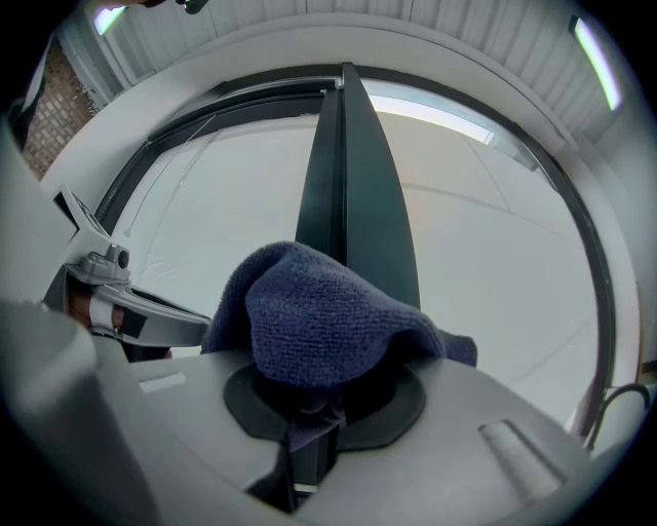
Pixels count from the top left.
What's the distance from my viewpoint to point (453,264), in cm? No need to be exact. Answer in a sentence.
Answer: The distance between the lens and point (453,264) is 22cm.
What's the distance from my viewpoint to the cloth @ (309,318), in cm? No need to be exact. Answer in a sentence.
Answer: The distance between the lens and the cloth @ (309,318) is 6cm.
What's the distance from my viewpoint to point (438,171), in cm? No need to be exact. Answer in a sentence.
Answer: The distance between the lens and point (438,171) is 29cm.
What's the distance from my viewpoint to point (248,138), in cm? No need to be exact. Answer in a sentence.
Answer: The distance between the lens and point (248,138) is 36cm.
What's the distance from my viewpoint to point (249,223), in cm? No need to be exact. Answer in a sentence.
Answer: The distance between the lens and point (249,223) is 25cm.
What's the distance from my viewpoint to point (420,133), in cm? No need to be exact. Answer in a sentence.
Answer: The distance between the lens and point (420,133) is 36cm.
